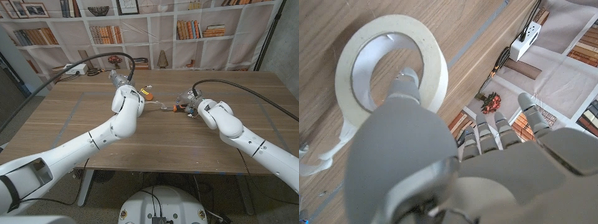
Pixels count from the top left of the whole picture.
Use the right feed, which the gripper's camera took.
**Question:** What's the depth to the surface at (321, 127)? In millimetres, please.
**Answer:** 238 mm

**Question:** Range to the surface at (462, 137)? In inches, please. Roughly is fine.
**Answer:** 21 in

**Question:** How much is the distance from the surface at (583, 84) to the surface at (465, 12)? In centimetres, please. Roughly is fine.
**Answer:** 46 cm

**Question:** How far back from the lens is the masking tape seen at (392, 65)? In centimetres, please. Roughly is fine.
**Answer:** 26 cm

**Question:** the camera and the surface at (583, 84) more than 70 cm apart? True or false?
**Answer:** false

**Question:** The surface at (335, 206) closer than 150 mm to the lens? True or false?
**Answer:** false

